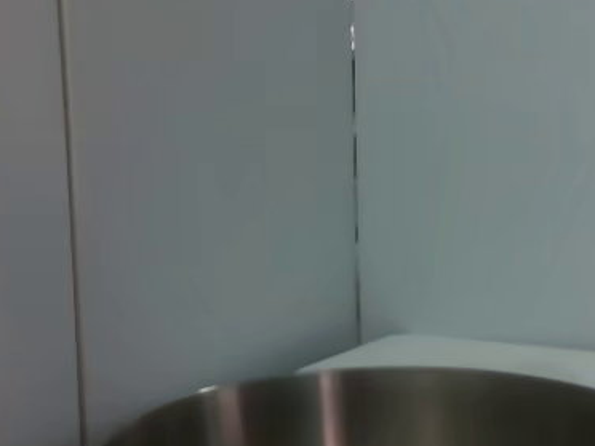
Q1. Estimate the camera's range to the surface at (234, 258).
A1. around 796 mm

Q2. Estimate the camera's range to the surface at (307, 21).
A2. around 885 mm

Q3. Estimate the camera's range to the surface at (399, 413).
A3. around 440 mm

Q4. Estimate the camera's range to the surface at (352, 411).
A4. around 442 mm

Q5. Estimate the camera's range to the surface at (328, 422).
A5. around 440 mm

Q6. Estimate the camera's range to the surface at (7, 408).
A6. around 595 mm

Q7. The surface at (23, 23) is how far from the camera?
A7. around 600 mm

